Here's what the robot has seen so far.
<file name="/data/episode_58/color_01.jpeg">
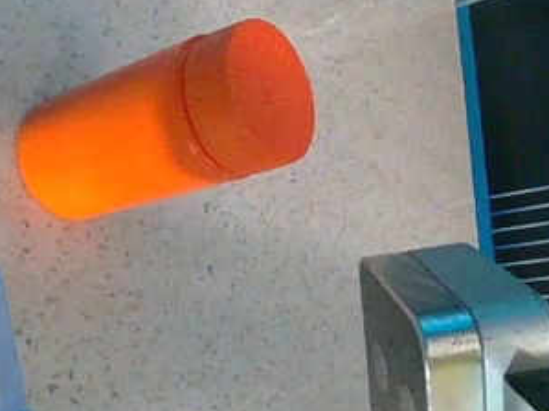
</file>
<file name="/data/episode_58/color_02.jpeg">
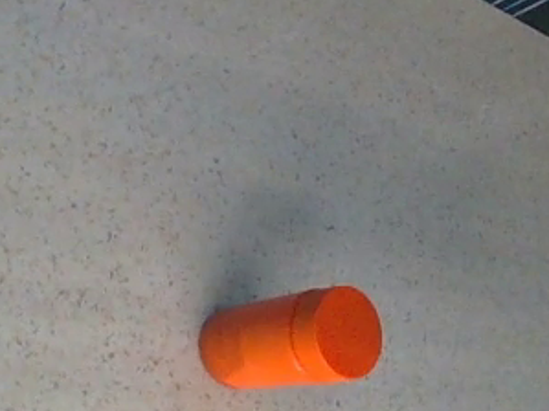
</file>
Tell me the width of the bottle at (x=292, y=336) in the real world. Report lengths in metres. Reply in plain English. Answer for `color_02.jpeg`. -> The real-world width of the bottle at (x=292, y=336) is close to 0.048 metres.
